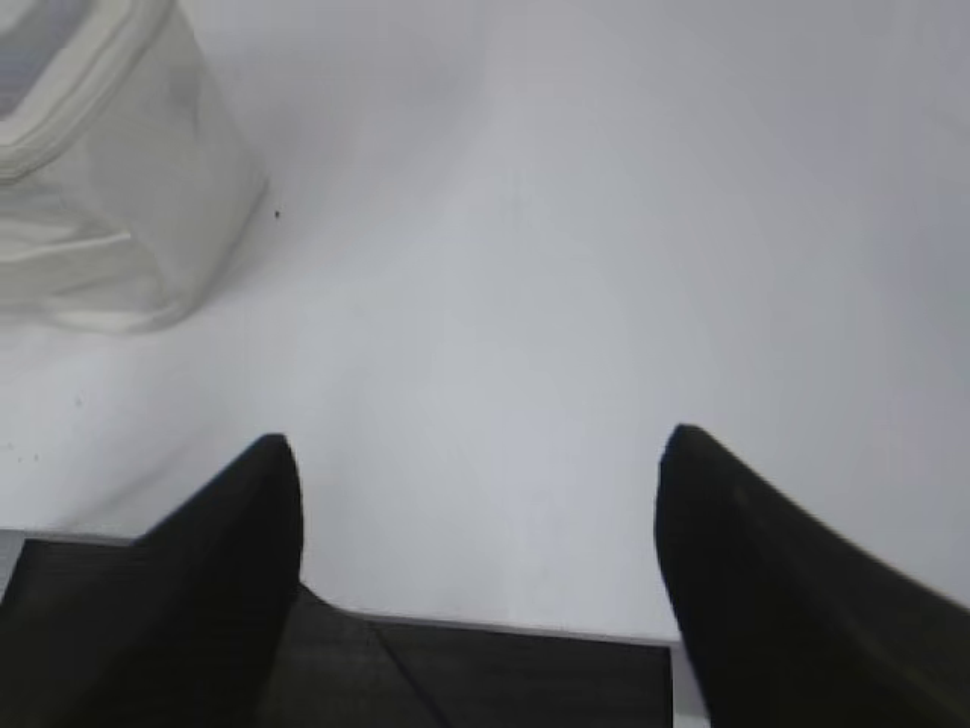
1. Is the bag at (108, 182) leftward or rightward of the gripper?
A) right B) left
B
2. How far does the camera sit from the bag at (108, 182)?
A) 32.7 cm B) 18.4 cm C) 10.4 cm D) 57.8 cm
A
